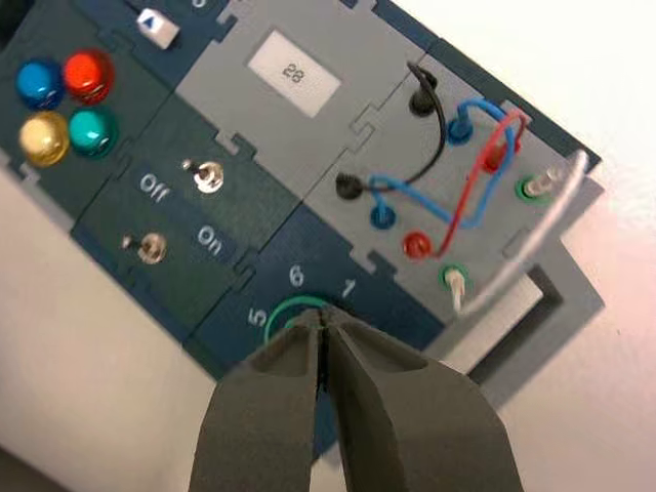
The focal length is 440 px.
Straight-line distance, the surface at (x=34, y=406) to the surface at (x=655, y=276): 469 millimetres.
Measured from the camera, the closer of the surface at (x=506, y=321) and the surface at (x=74, y=261) is the surface at (x=506, y=321).
Of the surface at (x=34, y=406) and the surface at (x=655, y=276), nearest the camera position is the surface at (x=655, y=276).
In this image, the depth of the surface at (x=642, y=157) is roughly 266 millimetres.
The range from the camera to the surface at (x=295, y=247) is 241 millimetres.
Looking through the camera, the surface at (x=255, y=109) is about 243 millimetres away.
As the crow flies, the surface at (x=74, y=261) to the surface at (x=642, y=157) is 408 millimetres.
